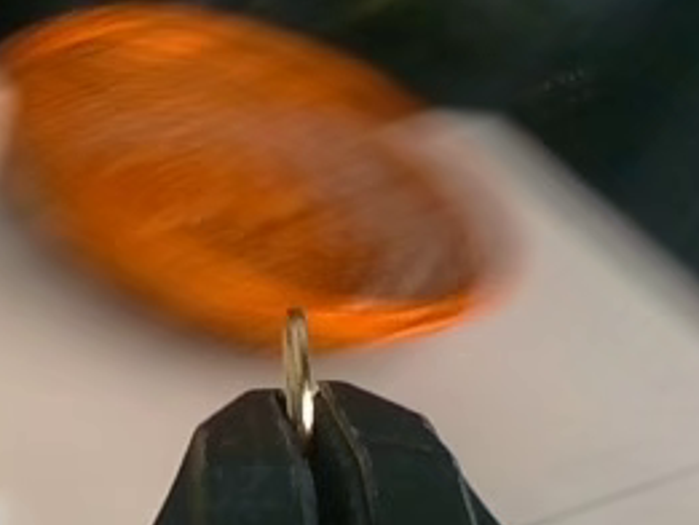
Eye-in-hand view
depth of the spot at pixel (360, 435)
8.2 cm
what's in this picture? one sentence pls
A dark gripper is holding a thin, gold-coloured round-edged piece, with a blurry, shiny orange object behind it on a pale surface.
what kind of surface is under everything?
It's a plain, pale, whitish surface, with a dark area beyond its edge.
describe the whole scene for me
The view looks past dark gripper jaws at the bottom, which pinch a thin metallic gold piece seen edge-on. Behind it is a blurred, rounded, glossy orange object that looks somewhat see-through. The surface below is pale, and the background at the top is dark.
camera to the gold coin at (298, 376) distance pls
10.0 cm
